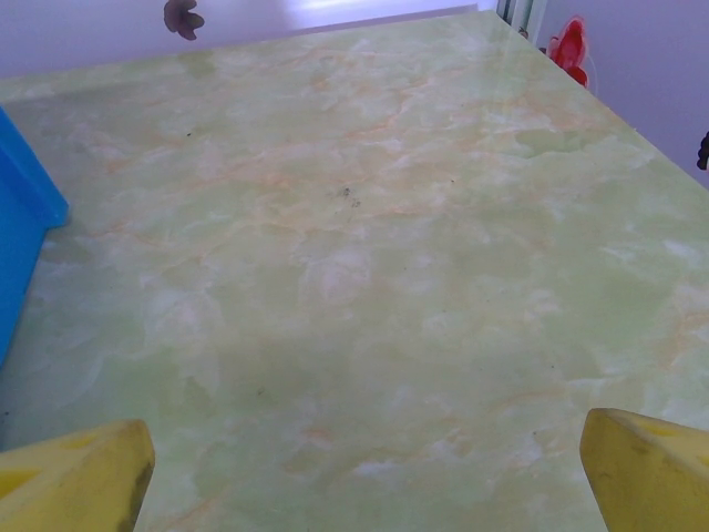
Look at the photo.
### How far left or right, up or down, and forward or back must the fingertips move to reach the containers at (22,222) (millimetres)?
166 mm left, 4 mm up and 129 mm forward

